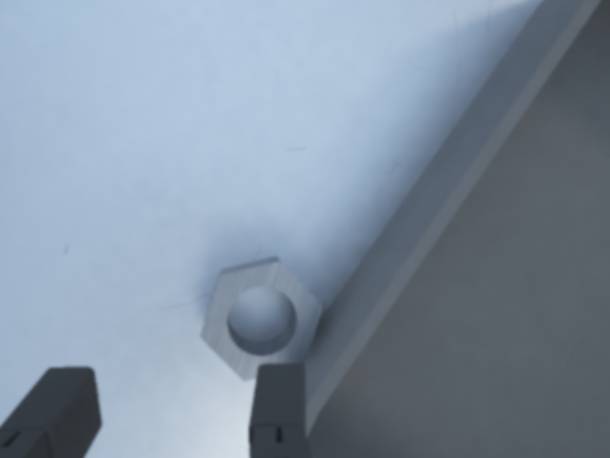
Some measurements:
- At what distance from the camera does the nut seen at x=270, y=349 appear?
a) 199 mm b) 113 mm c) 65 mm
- a)
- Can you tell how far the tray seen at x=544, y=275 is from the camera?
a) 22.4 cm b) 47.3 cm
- a)
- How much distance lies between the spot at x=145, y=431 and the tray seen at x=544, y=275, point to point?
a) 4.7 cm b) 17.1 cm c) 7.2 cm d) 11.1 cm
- b)
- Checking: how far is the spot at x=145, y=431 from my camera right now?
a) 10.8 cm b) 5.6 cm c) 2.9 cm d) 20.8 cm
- d)
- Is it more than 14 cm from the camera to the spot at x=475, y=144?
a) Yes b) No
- a)
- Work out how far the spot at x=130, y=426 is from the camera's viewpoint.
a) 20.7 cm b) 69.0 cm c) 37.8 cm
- a)
